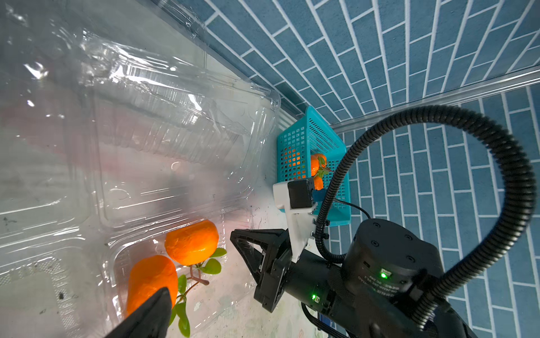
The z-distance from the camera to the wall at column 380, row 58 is 0.423 m.
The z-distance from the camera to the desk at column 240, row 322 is 0.353 m.
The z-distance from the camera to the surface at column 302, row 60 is 0.420 m.
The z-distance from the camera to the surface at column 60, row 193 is 0.182 m.
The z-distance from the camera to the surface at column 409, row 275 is 0.145 m.
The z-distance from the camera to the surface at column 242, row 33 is 0.350 m.
